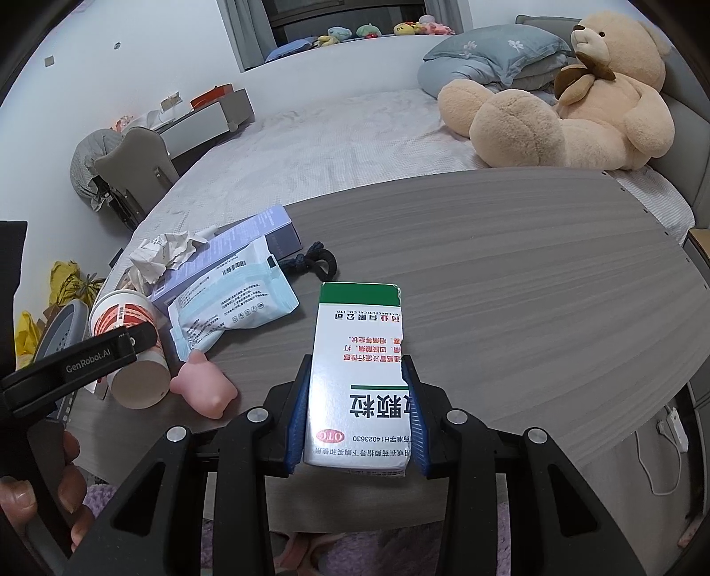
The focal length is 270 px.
white-and-green medicine box pixel = (358, 375)
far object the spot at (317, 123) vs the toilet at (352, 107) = not in view
the spot at (510, 327) z-depth = 152 mm
excess range of the spot at (179, 196) relative to the spot at (340, 383) = 670 mm
larger camera distance the table at (531, 287) or the spot at (285, 83) = the spot at (285, 83)
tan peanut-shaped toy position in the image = not in the image
